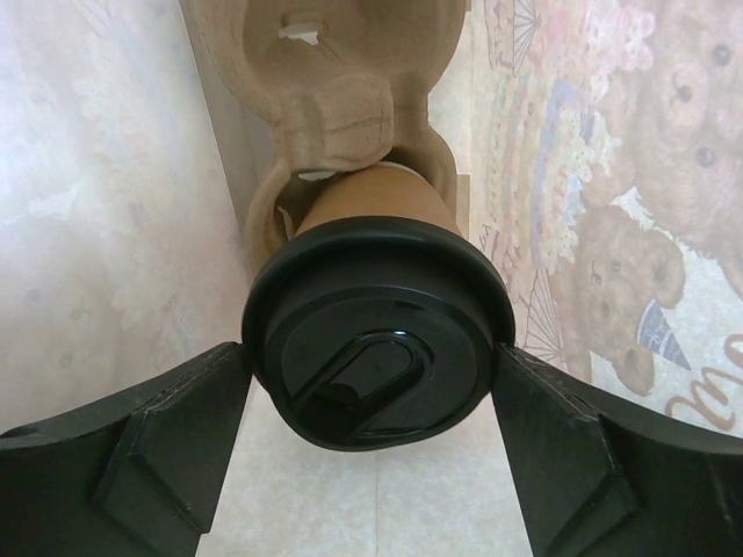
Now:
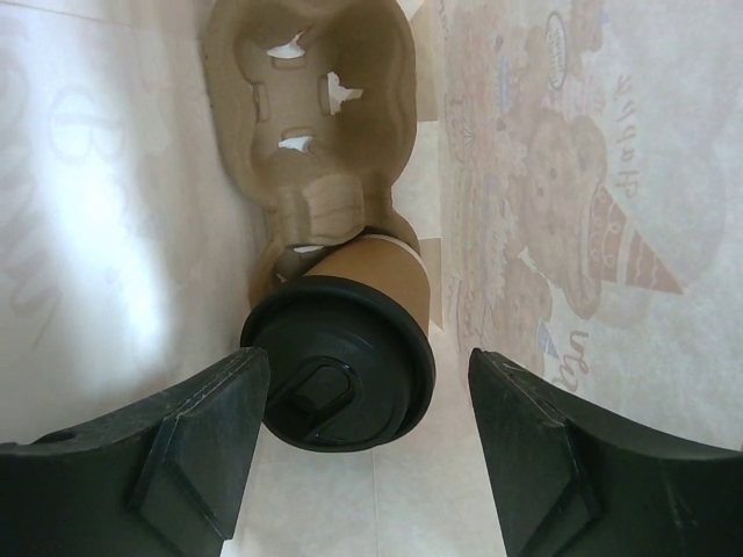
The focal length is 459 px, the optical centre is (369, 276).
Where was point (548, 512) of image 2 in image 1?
on the gripper
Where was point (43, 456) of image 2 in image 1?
on the gripper
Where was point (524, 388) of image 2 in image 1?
on the gripper
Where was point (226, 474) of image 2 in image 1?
on the gripper
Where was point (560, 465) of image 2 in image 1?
on the gripper
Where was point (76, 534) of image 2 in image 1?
on the gripper
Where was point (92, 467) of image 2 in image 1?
on the gripper
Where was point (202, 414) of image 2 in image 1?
on the gripper
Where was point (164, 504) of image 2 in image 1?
on the gripper
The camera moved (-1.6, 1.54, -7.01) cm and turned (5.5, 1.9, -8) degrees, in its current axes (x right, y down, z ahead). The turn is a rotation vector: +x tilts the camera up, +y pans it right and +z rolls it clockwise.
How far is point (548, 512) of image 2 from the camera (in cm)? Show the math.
Match in image 1: it moves with the camera, so can't triangulate
Depth by eye: about 8.4 cm
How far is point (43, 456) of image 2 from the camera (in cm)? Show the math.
Match in image 1: it moves with the camera, so can't triangulate
Depth by eye: about 4.9 cm
